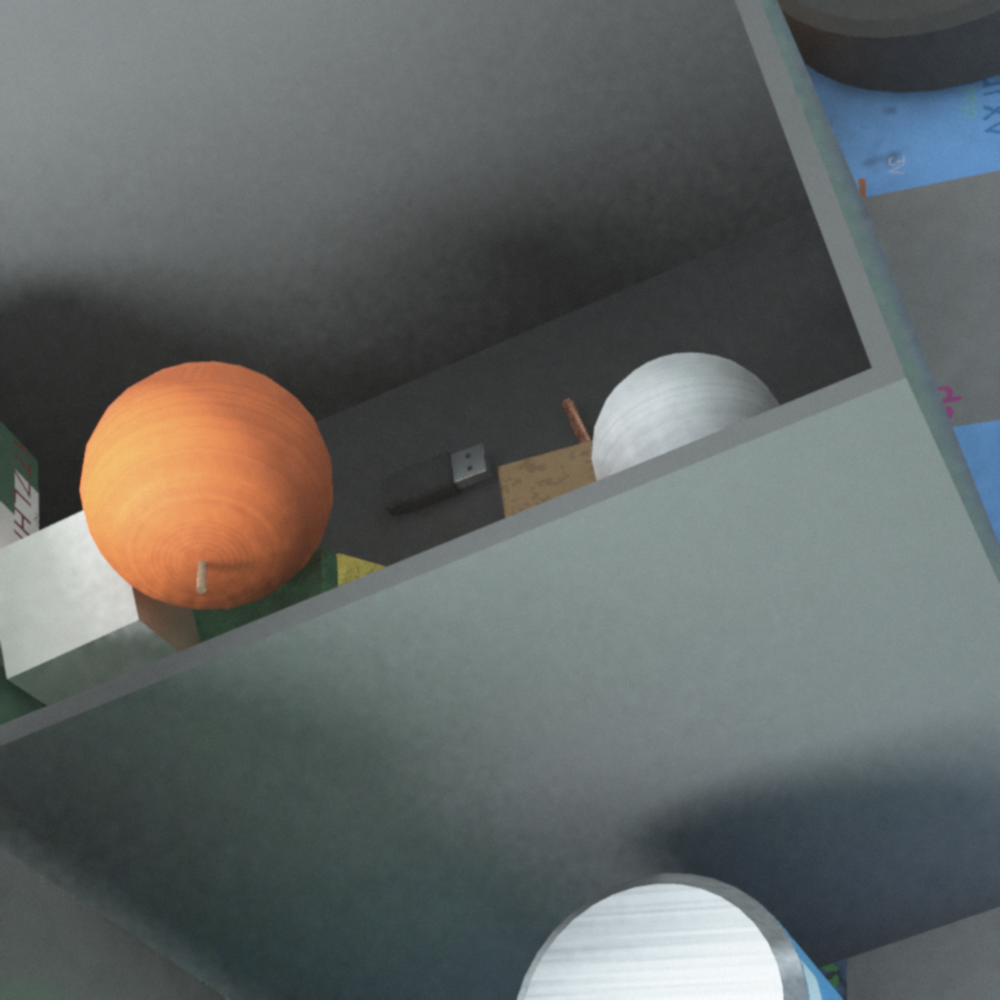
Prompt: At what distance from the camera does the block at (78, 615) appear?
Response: 572 millimetres

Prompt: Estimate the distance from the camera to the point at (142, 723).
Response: 400 millimetres

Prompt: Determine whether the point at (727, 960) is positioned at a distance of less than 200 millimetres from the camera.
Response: no

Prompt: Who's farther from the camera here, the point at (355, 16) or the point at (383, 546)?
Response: the point at (383, 546)

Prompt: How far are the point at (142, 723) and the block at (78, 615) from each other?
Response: 179 millimetres

